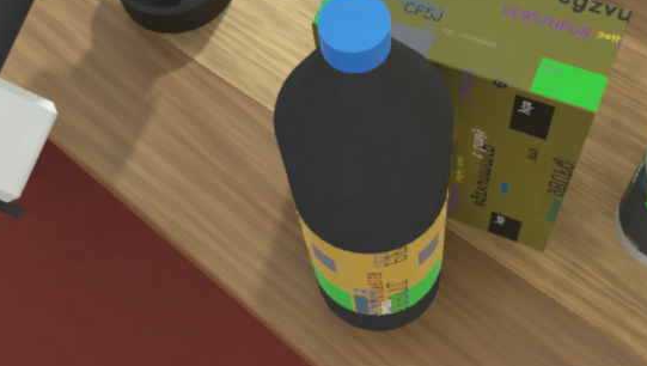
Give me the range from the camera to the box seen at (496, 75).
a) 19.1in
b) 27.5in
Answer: a
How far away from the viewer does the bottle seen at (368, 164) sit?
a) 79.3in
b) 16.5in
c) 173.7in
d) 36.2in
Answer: b
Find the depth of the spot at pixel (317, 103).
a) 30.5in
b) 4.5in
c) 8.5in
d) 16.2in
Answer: d
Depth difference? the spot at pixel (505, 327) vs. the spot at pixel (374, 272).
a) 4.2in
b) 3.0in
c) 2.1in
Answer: a
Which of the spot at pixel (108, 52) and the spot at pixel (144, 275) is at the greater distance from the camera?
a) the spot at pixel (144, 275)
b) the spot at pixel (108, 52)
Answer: a
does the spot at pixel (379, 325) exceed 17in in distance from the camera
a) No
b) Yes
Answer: b
